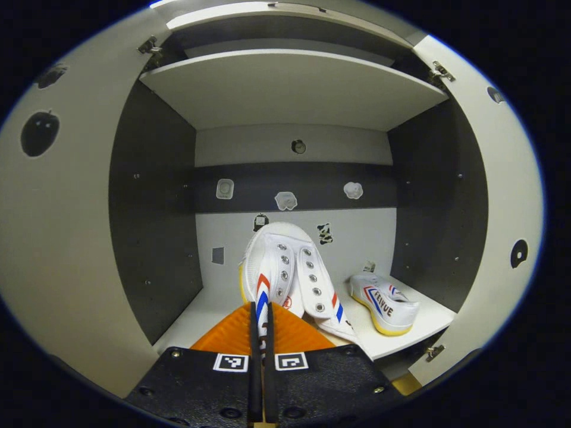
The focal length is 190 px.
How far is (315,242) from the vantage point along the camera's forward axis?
1.355 ft

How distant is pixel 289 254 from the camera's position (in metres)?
0.176

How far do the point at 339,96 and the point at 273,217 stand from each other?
1.026 feet

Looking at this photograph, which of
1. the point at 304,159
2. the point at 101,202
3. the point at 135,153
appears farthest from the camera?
the point at 304,159

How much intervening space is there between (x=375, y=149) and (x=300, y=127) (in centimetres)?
19.0

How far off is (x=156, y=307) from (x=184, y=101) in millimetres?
379

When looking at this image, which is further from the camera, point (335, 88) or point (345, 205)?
point (345, 205)

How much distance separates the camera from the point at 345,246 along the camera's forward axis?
41.6 centimetres

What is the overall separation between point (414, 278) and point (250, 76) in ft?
1.742

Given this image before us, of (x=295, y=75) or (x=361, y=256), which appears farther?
(x=361, y=256)

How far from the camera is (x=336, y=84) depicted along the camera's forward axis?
0.783 ft

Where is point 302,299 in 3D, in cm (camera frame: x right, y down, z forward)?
(1.7, 8.4, 14.9)

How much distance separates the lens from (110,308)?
0.328ft

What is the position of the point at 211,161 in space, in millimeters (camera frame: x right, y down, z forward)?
(-160, -134, 381)

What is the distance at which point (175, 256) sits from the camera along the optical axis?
28.1 centimetres

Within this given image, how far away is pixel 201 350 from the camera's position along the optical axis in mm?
57

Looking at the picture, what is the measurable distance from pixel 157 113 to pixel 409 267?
0.596m

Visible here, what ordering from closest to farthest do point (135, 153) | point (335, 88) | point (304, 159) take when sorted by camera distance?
1. point (135, 153)
2. point (335, 88)
3. point (304, 159)

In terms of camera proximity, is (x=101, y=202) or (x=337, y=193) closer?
(x=101, y=202)

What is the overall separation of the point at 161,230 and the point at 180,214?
76mm

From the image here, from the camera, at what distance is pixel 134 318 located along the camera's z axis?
133 mm

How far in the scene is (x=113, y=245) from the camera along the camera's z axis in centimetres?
12.9

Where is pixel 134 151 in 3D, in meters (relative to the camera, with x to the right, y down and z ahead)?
(-0.179, -0.090, 0.165)
